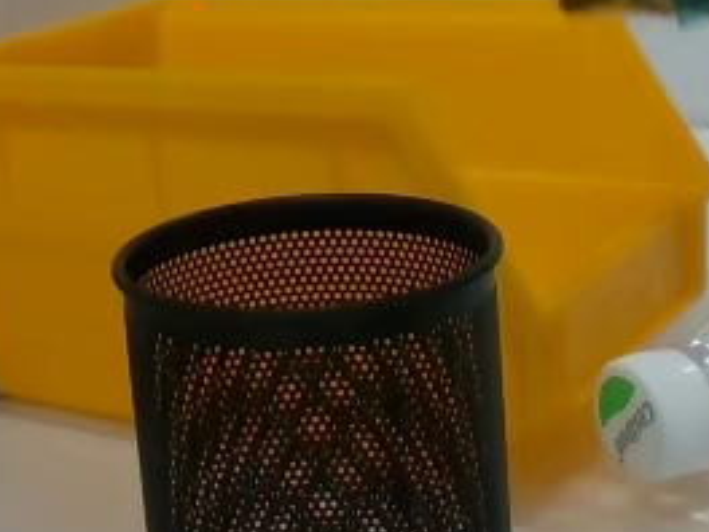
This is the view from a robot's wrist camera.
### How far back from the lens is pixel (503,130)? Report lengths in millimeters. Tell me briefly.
About 577 millimetres from the camera.

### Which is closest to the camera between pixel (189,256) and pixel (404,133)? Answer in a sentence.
Pixel (189,256) is closer.

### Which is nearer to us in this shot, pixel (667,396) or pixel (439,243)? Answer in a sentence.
Pixel (439,243) is closer.

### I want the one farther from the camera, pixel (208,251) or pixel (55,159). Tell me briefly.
Farther: pixel (55,159)

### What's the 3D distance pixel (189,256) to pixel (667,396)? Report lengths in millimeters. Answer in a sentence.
It comes to 132 millimetres.

